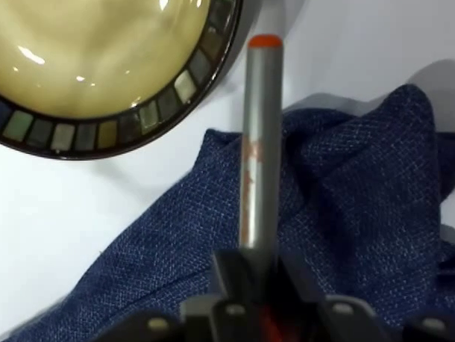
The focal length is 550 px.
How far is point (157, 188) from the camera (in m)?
0.407
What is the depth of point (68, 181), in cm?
41.6
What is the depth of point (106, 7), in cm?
32.5
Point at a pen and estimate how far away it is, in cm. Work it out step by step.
Location: (262, 143)
Endpoints: (254, 271), (268, 34)
Size in the image = √((268 − 254)² + (271 − 34)²) = 237 px
True size ≈ 6.5 cm
Depth = focal length × true size / size in the image = 550 × 6.5 / 237 = 15.1 cm
